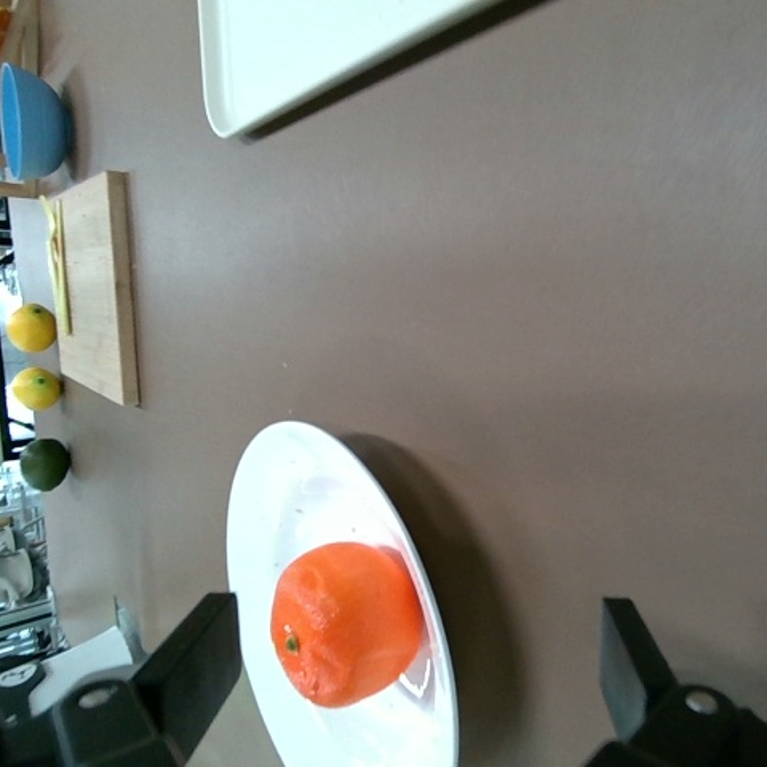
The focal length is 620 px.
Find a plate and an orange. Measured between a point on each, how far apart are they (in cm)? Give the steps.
Plate: pixel (304, 494), depth: about 36.5 cm
Orange: pixel (345, 614), depth: about 27.1 cm
Offset in the image plane: about 5.6 cm
Depth offset = 36.5 - 27.1 = 9.4 cm
Total distance = sqrt(offset in the image plane^2 + depth offset^2) = sqrt(5.6^2 + 9.4^2) = 10.9 cm
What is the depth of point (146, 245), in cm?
58.8
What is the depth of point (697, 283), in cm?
19.1
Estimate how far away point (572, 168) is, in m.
0.220
